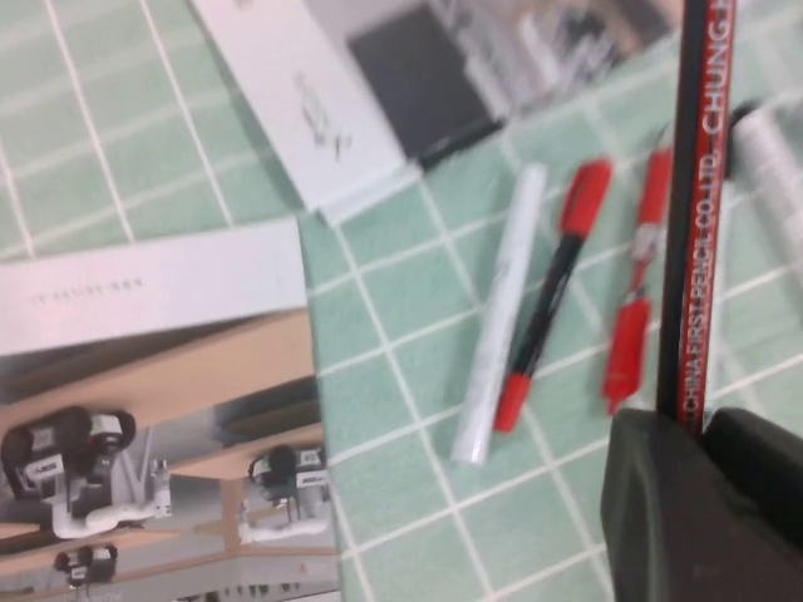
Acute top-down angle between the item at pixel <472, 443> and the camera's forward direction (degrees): 19
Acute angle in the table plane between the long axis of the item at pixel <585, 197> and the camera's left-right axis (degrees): 67
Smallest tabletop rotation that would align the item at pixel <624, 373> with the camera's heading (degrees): 19
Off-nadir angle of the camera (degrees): 18
